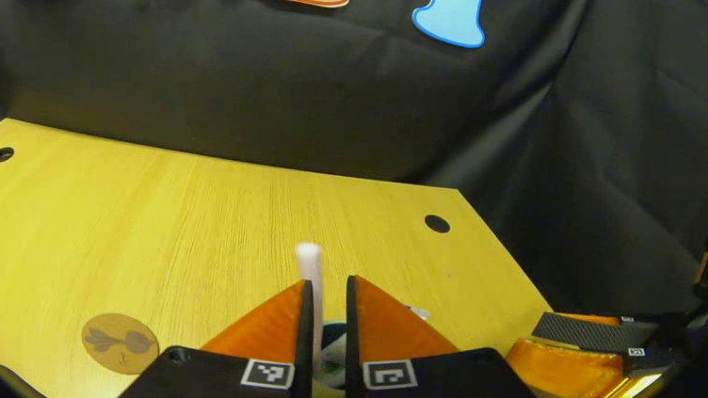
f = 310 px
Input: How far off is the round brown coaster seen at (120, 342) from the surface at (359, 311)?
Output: 28.4 cm
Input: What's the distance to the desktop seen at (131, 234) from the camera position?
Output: 32.7 cm
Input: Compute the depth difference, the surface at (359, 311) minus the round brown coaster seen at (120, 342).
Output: -9.0 cm
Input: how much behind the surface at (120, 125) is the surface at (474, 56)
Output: 8.2 cm
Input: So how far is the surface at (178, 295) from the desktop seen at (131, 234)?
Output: 12.5 cm
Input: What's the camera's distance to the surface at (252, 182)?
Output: 52.4 cm
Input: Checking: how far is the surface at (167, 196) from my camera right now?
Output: 41.2 cm
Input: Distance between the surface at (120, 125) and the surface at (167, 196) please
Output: 20.2 cm
